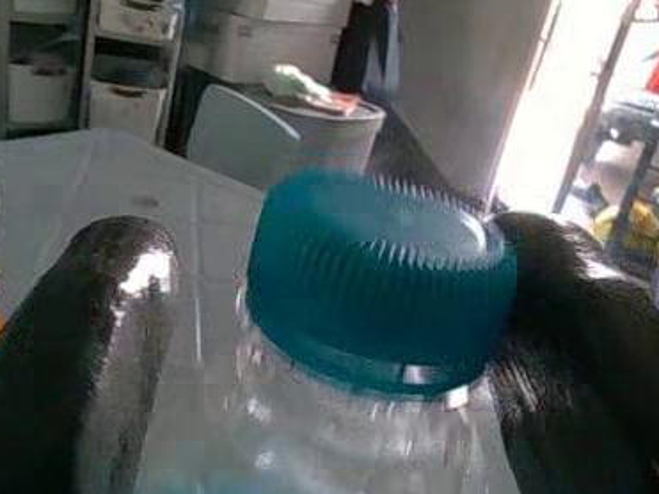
Q: Along the viewing direction, how far away is the blue cap at x=379, y=276?
[1] 7.8 centimeters
[2] 15.4 centimeters
[3] 5.5 centimeters
[4] 10.9 centimeters
A: 1
Q: How long would a straight line from the blue cap at x=379, y=276 to the surface at x=286, y=402 be?
A: 2.5 centimeters.
Q: How far off is the surface at x=631, y=343 from the surface at x=476, y=246?
A: 2.1 centimeters.
Q: Distance of the surface at x=285, y=418 from camera < 5 centimeters?
[1] No
[2] Yes
A: 1
